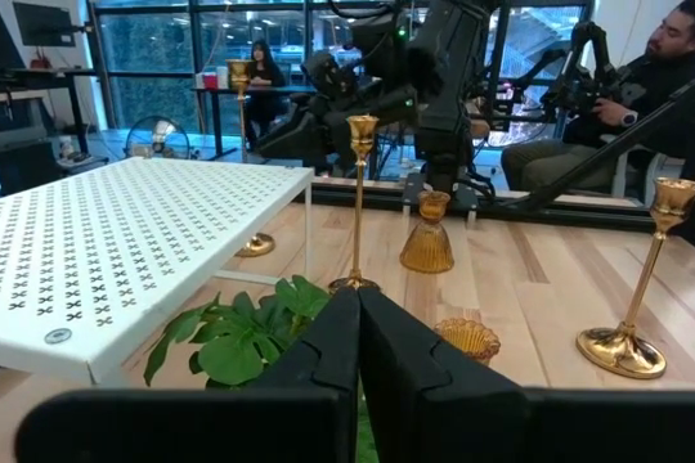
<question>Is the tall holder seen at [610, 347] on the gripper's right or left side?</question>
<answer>Right.</answer>
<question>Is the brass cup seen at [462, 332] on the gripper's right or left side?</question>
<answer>Right.</answer>
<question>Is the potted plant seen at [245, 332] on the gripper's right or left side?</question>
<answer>Left.</answer>
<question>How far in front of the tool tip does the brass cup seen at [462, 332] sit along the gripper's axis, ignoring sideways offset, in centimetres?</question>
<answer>12.4 cm.</answer>
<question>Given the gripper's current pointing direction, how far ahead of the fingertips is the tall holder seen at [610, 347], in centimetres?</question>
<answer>21.8 cm.</answer>
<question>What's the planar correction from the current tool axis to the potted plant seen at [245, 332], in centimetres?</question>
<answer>4.6 cm to the left and 5.5 cm down.</answer>
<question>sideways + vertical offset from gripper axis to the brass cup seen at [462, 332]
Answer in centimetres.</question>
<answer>7.7 cm to the right and 8.8 cm down.</answer>
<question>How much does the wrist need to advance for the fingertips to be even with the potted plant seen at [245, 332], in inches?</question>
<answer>2.9 in.</answer>
